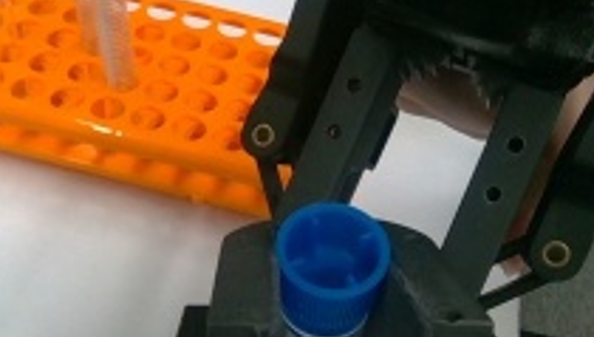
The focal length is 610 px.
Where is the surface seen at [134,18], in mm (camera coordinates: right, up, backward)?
(-98, 89, -373)

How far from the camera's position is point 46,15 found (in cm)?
37.4

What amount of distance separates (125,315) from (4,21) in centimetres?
18.5

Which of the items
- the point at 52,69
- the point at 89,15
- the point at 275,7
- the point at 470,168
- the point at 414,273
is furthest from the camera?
the point at 275,7

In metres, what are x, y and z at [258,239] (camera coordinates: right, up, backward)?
(-0.007, -0.012, -0.103)

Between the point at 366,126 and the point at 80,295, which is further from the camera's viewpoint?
the point at 80,295

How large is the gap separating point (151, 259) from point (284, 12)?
0.771 feet

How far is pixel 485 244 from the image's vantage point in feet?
0.440

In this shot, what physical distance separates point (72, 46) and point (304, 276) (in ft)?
0.989

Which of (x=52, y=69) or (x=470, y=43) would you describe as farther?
(x=52, y=69)

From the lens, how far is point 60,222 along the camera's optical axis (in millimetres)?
327

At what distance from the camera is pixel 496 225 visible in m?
0.133

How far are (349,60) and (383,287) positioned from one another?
6.2 centimetres

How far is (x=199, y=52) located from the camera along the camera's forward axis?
1.181 ft

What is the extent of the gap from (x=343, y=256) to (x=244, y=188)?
9.52 inches

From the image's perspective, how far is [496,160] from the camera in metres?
0.133

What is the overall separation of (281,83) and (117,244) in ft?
0.693

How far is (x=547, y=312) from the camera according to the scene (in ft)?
3.784

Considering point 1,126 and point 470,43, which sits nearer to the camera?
point 470,43

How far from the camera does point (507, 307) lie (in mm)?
335

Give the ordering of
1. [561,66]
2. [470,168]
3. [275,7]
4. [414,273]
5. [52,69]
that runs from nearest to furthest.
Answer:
[414,273], [561,66], [52,69], [470,168], [275,7]

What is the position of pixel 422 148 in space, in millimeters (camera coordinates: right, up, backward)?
(81, 12, -406)

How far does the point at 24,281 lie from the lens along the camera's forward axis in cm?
30.0
